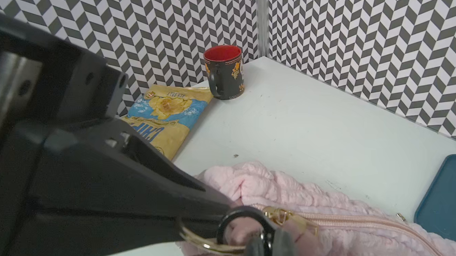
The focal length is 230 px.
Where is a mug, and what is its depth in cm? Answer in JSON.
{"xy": [230, 68], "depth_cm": 56.8}
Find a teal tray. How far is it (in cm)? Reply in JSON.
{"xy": [443, 213], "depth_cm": 35.8}
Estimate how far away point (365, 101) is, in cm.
59.8
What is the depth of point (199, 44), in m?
0.689
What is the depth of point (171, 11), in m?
0.597
